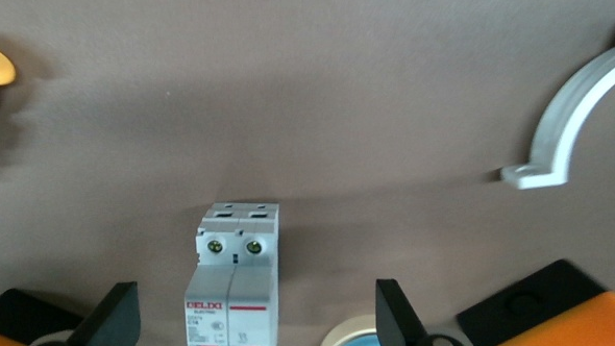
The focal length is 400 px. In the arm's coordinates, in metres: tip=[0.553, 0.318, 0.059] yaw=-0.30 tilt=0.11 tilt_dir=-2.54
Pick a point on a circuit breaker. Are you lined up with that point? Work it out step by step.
Circuit breaker: at (231, 307)
Where the gripper would land: (259, 278)
Error right in the picture ≈ -0.010 m
Error up in the picture ≈ -0.007 m
Picture right, in the arm's axes = (cos(yaw), sin(yaw)) = (cos(-0.30), sin(-0.30)) = (0.955, -0.296)
Picture up, in the arm's axes = (-sin(yaw), cos(yaw)) = (0.296, 0.955)
Move = error right × picture right + error up × picture up = -0.010 × (0.955, -0.296) + (-0.007) × (0.296, 0.955) = (-0.012, -0.004) m
Target = tip + move = (0.553, 0.318) + (-0.012, -0.004) = (0.541, 0.314) m
Length of the move = √((-0.012)² + (-0.004)²) = 0.013 m
Lined up (within 0.02 m)? 0.013 < 0.02, so yes
